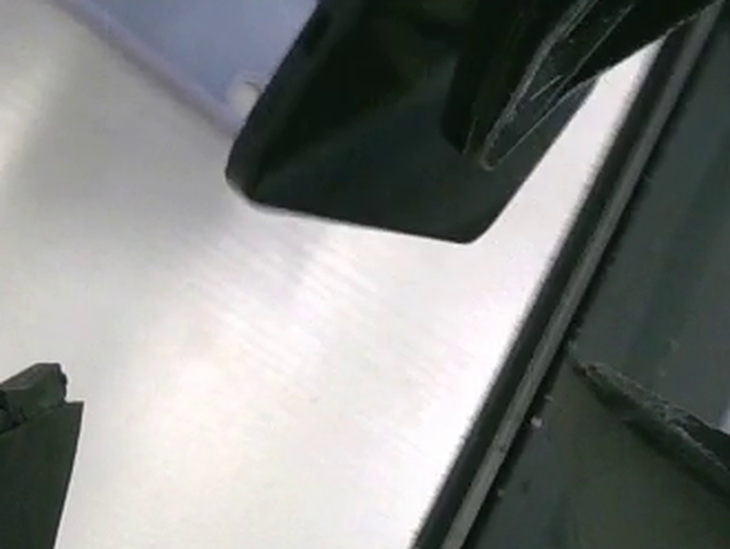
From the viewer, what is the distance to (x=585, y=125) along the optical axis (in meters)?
0.458

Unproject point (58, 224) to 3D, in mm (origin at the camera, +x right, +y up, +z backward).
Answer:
(-116, 19, -322)

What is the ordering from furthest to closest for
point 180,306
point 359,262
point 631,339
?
point 631,339, point 359,262, point 180,306

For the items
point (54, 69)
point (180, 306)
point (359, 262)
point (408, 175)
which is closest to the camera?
point (408, 175)

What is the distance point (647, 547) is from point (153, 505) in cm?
26.4

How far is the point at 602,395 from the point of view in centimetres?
13.4

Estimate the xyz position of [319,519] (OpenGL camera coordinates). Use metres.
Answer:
(-0.020, -0.108, -0.382)

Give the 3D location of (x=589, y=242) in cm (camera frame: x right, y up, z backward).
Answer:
(11.9, 1.7, -46.9)

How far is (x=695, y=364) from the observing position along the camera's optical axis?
1.651 feet

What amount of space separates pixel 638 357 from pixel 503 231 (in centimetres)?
11.7

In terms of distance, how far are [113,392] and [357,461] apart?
116mm

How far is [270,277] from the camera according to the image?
36.8 centimetres

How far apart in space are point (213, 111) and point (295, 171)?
0.618ft

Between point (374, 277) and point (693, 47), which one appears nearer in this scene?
point (374, 277)

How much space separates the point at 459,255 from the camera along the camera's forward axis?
0.418 meters

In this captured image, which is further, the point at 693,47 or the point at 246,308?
the point at 693,47

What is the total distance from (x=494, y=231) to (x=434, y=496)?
0.131 meters

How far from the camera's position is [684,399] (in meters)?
0.499

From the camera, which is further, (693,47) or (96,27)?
(693,47)

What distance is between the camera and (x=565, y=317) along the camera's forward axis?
0.463 m

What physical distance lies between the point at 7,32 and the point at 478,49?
0.634 feet

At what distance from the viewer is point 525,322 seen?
1.444 ft

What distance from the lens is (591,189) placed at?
464mm
